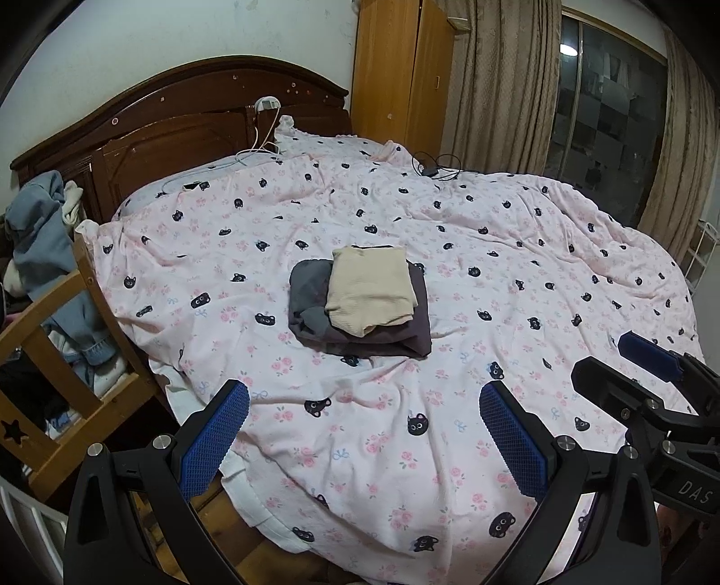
<question>Can you tell me which is farther away, the dark garment near <308, 319> or the wooden headboard near <191, 114>?</question>
<answer>My answer is the wooden headboard.</answer>
<question>Estimate depth: the cream ribbed knit garment near <371, 291>. Use inches.</question>
<answer>I'd say 14.3 inches.</answer>
<question>Any idea how wide the cream ribbed knit garment near <371, 291> is, in inches?</question>
<answer>About 4.5 inches.</answer>
